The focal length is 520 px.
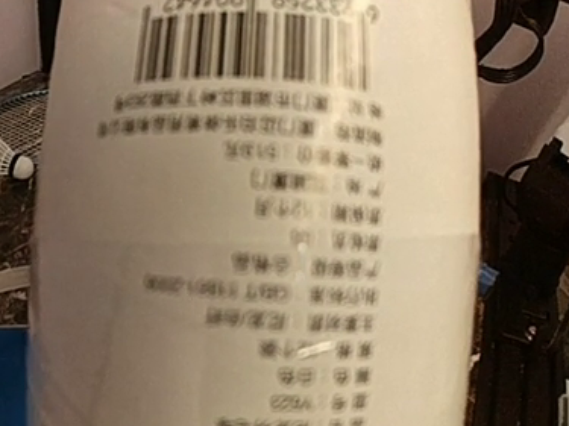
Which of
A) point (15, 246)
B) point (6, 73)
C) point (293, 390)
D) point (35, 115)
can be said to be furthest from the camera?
point (6, 73)

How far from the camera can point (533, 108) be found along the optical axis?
0.641 meters

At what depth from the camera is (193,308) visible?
0.153 ft

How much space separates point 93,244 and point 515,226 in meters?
0.617

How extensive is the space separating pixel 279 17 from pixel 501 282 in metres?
0.507

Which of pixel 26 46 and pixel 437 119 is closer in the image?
pixel 437 119

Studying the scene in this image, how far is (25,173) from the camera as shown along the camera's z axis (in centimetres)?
51.8

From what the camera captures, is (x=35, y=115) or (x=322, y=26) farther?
(x=35, y=115)

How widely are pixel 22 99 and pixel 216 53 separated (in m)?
0.740

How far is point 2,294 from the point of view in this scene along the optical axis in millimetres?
391

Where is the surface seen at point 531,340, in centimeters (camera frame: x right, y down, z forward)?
(23.0, 11.4, 43.6)

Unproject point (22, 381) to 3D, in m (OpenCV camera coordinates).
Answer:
(-0.178, 0.117, 0.313)

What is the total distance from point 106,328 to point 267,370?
0.054ft

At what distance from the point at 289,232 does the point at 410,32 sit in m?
0.026

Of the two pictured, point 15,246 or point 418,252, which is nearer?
point 418,252

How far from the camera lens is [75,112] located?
5.3 centimetres

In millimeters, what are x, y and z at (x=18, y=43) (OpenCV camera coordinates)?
(-427, -283, 743)

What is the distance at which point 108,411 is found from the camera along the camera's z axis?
48mm

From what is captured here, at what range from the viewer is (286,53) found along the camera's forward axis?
4.9 cm

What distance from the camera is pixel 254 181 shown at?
0.047 meters

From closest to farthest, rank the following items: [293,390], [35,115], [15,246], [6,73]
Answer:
[293,390]
[15,246]
[35,115]
[6,73]

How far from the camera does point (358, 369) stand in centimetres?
4.9
